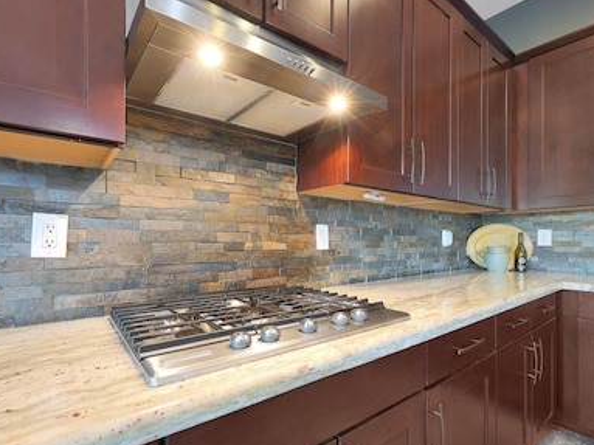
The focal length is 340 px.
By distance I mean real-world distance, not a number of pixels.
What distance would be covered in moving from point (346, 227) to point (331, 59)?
769 millimetres

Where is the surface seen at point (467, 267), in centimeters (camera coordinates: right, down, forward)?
(124, 35, 255)

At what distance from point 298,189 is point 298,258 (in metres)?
0.30

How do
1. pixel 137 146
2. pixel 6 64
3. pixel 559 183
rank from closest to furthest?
pixel 6 64 → pixel 137 146 → pixel 559 183

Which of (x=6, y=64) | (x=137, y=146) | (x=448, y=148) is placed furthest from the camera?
(x=448, y=148)

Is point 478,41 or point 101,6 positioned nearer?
point 101,6

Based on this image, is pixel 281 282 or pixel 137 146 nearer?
pixel 137 146

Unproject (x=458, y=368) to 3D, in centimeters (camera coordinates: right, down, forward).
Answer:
(51, 48, 110)

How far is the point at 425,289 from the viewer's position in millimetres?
1585

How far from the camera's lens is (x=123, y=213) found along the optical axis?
39.8 inches

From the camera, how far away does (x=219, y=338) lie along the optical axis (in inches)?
26.7

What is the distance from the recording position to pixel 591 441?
1.87 meters

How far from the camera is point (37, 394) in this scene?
1.56ft

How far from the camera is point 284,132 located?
53.7 inches

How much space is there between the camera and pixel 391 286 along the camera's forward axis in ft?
5.52

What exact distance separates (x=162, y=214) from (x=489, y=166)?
6.05 ft

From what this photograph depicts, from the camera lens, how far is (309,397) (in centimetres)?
66

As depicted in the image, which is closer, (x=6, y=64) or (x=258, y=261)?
(x=6, y=64)

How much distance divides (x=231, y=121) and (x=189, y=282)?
60 cm

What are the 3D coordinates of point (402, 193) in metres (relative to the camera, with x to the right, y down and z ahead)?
(0.44, -0.12, 1.48)

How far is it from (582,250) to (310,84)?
90.3 inches

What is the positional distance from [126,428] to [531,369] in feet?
5.93

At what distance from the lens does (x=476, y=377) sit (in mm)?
1195
